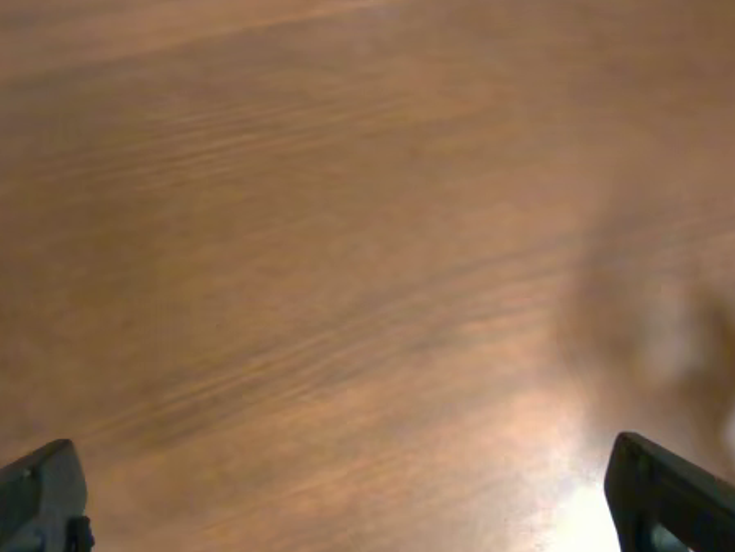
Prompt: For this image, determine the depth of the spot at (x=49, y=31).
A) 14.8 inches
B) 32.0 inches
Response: A) 14.8 inches

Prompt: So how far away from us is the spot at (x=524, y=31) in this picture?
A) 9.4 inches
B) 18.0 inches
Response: B) 18.0 inches

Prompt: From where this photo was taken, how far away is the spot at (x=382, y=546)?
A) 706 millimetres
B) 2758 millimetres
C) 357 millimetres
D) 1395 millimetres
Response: C) 357 millimetres

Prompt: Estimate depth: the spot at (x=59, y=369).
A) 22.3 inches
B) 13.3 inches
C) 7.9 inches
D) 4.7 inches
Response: B) 13.3 inches

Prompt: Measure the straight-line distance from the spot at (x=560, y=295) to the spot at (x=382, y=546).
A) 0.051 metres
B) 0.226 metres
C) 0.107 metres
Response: B) 0.226 metres

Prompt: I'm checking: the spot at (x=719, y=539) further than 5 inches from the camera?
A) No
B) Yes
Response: A) No

